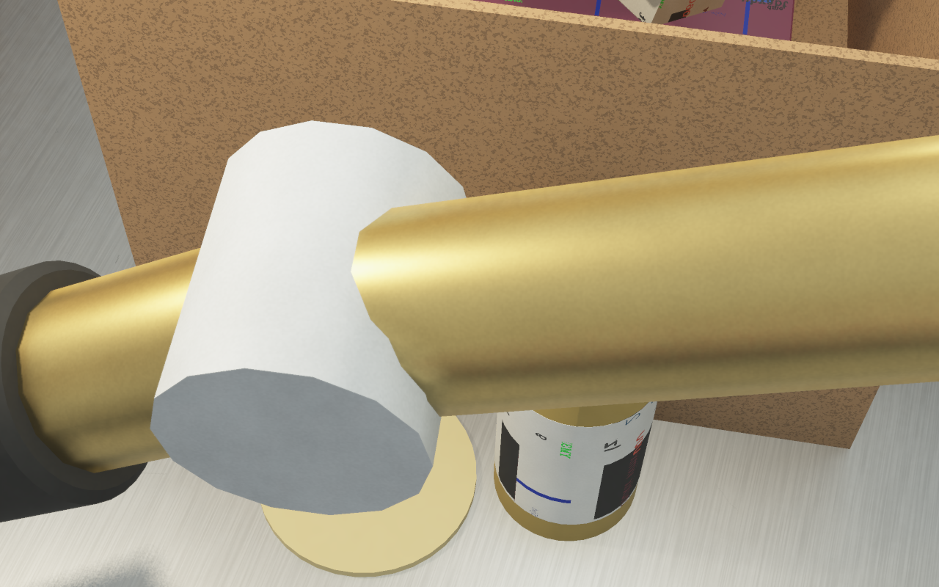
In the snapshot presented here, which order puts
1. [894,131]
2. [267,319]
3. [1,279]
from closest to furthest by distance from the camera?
[267,319], [1,279], [894,131]

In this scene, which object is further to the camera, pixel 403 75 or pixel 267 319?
pixel 403 75

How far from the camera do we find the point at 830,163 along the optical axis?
10.34 inches

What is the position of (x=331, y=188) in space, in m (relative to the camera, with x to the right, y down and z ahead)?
(-0.029, -0.022, 0.301)

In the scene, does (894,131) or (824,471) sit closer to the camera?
(894,131)

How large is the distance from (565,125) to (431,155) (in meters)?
0.051

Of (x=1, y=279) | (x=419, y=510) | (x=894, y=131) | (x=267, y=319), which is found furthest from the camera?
(x=419, y=510)

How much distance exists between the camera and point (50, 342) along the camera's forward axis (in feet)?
1.065

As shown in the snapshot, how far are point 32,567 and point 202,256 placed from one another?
30.0 cm

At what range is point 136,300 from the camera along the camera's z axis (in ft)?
1.039

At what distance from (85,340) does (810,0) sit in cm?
53.3

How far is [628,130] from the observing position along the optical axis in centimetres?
46.2

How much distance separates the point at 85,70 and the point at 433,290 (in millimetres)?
247

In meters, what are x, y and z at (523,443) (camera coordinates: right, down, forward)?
(0.020, 0.055, 0.522)

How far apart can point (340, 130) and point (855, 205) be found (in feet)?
0.377

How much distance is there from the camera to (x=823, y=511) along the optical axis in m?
0.579

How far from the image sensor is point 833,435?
0.590 metres

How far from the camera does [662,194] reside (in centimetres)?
27.1

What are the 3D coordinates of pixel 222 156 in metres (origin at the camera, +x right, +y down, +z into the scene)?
(-0.088, -0.049, 0.508)

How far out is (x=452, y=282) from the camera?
0.281 m

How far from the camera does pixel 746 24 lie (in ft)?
2.139

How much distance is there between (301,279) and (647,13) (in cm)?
35.7

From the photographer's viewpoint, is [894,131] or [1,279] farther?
[894,131]
